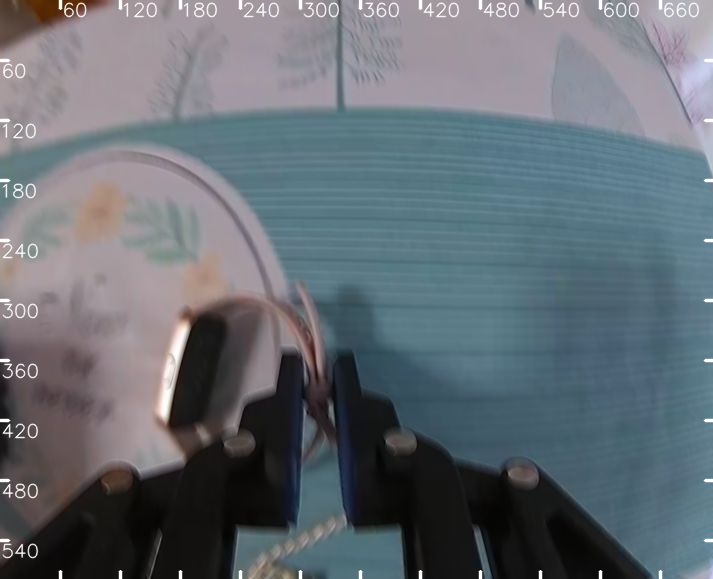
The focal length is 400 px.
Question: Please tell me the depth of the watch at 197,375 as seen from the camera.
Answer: approximately 13.1 cm

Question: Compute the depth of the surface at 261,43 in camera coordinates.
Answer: approximately 17.1 cm

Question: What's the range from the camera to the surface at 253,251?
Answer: approximately 14.9 cm

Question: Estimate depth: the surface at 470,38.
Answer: approximately 17.2 cm

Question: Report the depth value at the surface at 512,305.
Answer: approximately 14.5 cm

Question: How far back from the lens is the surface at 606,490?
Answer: approximately 12.9 cm

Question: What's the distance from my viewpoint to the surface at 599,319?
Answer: approximately 14.3 cm

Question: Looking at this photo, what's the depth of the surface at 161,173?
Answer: approximately 15.6 cm

